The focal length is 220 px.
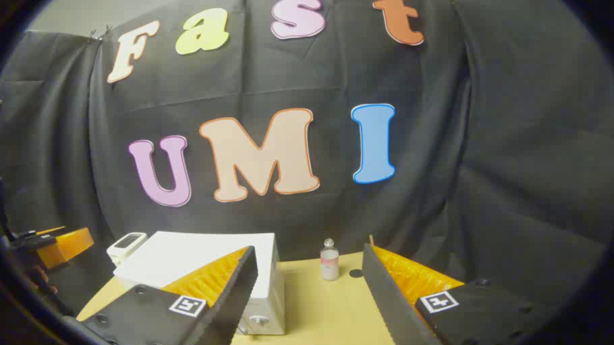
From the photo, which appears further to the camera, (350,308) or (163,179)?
(163,179)

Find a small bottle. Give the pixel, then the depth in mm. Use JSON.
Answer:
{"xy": [330, 259], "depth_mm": 655}

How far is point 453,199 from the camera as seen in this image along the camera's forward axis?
2.587ft

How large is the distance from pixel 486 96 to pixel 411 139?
1.292 ft

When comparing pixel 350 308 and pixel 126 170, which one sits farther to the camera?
pixel 126 170

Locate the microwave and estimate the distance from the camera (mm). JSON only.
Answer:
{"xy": [193, 263], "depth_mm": 454}

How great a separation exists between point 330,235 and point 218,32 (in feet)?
3.070

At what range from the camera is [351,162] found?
712 millimetres

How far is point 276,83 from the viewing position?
2.024 feet

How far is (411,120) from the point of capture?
0.690 meters

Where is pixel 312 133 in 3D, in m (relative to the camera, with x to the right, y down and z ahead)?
(0.018, -0.140, 0.670)

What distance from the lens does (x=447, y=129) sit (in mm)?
707

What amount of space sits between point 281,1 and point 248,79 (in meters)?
0.377

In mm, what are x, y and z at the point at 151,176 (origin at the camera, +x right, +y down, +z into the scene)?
(-587, 24, 668)

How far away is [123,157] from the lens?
0.632 m

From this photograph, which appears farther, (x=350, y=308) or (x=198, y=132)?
(x=198, y=132)

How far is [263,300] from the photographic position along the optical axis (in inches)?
13.80

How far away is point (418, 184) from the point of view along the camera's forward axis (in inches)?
29.52

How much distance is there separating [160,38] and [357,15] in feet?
2.428
